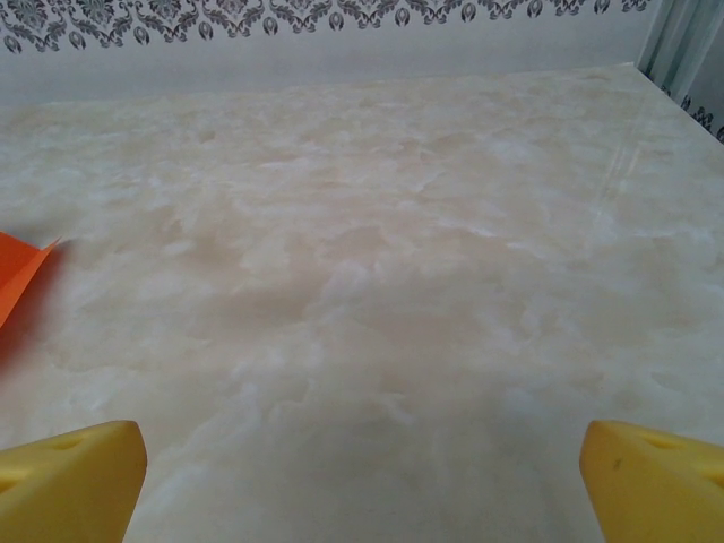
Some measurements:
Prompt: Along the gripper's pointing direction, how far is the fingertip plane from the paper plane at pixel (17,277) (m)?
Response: 0.150 m or so.

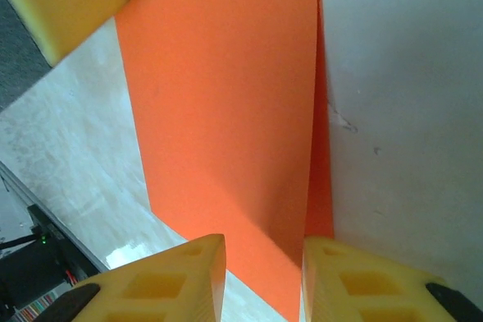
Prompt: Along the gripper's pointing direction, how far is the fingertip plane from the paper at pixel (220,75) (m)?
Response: 0.031 m or so.

